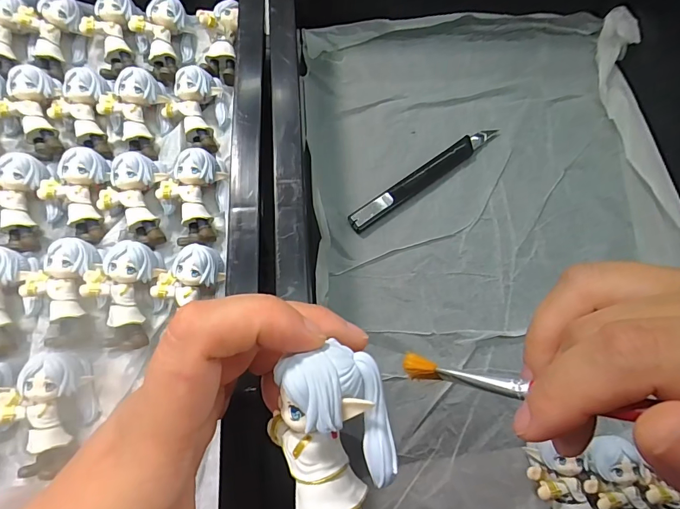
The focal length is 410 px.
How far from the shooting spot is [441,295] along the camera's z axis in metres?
0.29

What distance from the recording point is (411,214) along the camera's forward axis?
311mm

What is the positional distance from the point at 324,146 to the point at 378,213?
72 mm

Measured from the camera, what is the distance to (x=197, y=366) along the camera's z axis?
104 millimetres

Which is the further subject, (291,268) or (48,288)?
(48,288)

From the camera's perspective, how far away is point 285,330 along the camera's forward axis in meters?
0.11

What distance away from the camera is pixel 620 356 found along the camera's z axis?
0.09 metres

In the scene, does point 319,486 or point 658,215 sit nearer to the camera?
point 319,486

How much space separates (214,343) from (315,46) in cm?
31.6

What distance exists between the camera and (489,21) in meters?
0.35

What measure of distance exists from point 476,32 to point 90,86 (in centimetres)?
31.0

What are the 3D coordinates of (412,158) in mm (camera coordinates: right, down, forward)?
(58, -77, 328)

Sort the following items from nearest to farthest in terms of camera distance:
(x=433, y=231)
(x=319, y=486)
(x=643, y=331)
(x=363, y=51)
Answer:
(x=643, y=331) < (x=319, y=486) < (x=433, y=231) < (x=363, y=51)

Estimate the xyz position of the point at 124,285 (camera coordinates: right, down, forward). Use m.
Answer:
(-0.126, 0.018, 0.239)

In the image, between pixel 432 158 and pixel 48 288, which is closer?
pixel 48 288

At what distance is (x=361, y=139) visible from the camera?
0.33 m

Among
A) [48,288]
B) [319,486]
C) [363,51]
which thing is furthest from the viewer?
[363,51]

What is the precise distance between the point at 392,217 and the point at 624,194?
0.18 m

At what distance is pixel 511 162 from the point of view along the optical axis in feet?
1.08

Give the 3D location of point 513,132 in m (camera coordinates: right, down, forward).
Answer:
(0.142, -0.100, 0.335)

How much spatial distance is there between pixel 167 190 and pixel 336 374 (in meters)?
0.20

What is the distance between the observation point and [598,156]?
0.33 meters

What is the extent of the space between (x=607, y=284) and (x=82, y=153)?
0.940ft
